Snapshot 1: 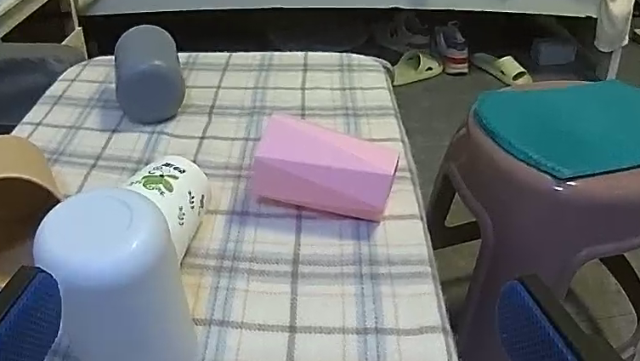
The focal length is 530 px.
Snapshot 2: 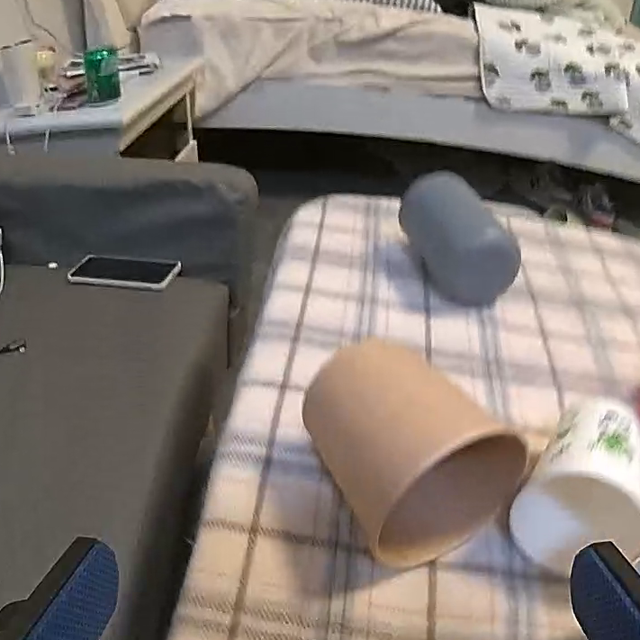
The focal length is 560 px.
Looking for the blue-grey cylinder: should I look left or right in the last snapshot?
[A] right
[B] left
A
